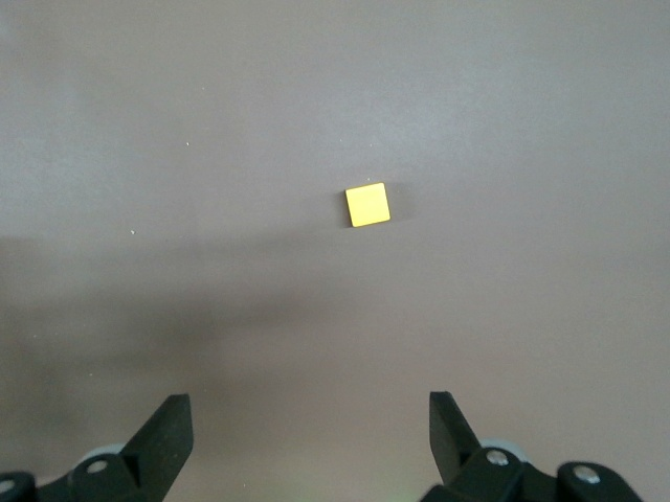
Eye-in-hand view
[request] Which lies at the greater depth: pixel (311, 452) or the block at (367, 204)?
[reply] Pixel (311, 452).
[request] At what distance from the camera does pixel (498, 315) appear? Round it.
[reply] 0.60 m.
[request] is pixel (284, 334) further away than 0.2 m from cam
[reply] Yes.
